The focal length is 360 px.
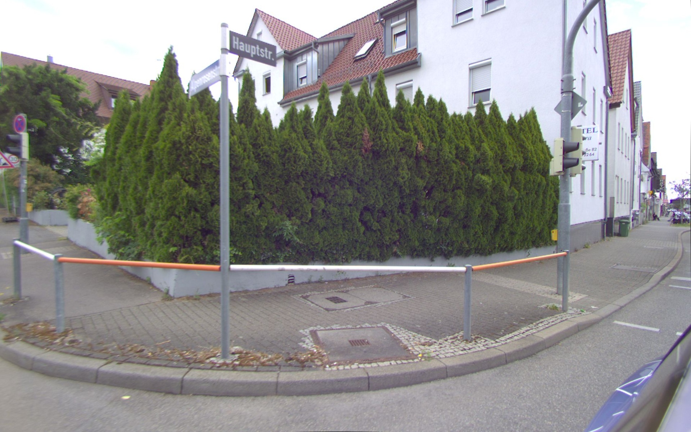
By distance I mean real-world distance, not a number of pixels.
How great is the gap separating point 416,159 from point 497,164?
259 cm

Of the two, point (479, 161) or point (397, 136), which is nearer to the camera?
point (397, 136)

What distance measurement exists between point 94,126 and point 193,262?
12.1ft

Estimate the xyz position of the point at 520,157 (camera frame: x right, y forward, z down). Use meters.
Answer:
(4.38, 8.70, -1.28)

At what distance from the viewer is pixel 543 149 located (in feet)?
31.4

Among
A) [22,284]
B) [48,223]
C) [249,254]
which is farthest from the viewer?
[48,223]

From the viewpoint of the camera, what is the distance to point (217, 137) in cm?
535

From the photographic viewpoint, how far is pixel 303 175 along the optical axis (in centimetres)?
600

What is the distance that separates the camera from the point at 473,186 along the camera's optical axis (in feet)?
26.7

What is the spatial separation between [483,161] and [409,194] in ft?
6.79

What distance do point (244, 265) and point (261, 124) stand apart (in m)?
2.18

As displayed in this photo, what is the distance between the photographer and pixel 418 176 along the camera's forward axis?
23.6ft

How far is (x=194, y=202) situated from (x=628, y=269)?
1021 cm

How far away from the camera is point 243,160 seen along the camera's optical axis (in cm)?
530

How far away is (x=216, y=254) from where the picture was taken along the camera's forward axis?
533 centimetres

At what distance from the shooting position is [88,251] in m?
8.62

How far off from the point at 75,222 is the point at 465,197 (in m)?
10.2

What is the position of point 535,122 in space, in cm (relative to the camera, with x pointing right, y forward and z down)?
(523, 962, -232)

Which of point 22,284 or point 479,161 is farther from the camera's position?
point 479,161

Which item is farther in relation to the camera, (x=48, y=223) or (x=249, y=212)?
(x=48, y=223)

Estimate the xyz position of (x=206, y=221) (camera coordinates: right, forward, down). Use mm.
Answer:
(-2014, 5341, 143)

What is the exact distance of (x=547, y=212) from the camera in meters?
9.83

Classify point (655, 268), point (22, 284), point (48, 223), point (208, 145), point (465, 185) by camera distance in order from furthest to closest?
point (48, 223), point (655, 268), point (465, 185), point (22, 284), point (208, 145)
